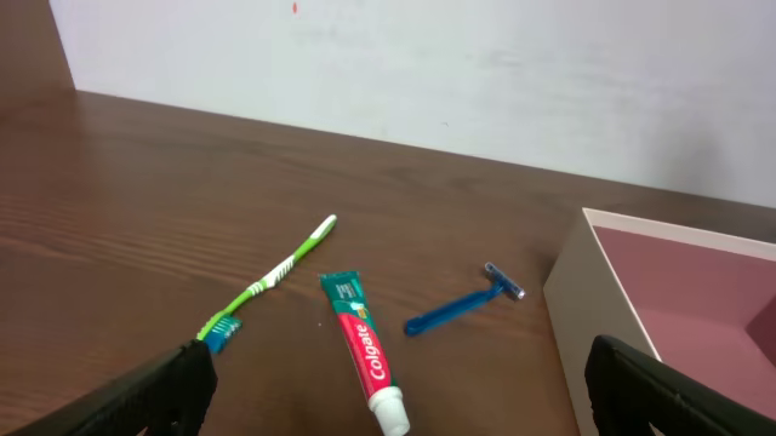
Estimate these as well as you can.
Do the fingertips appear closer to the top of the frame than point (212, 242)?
no
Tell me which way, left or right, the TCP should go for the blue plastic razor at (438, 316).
right
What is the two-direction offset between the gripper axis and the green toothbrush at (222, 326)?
4.7 inches left / 4.7 inches down
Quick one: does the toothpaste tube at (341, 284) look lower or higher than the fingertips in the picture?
higher
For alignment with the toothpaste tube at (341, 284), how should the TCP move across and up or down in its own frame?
1.6 inches left / 4.7 inches down
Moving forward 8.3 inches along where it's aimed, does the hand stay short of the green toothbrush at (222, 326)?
no
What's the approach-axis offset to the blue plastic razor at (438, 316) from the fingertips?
~7.0 inches
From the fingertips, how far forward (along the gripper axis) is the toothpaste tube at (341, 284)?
~7.7 inches
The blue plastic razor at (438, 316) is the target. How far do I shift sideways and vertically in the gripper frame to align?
1.5 inches right / 5.4 inches down
